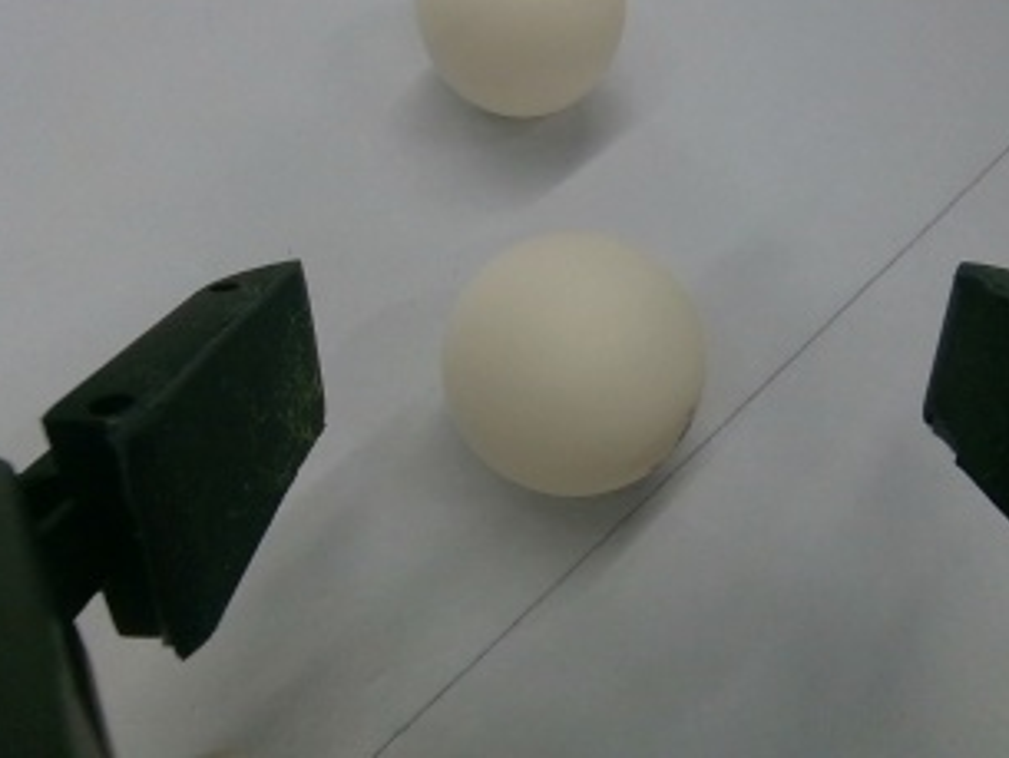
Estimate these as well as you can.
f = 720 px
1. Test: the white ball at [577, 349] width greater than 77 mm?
no
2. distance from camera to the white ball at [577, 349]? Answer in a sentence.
It's roughly 97 mm from the lens.
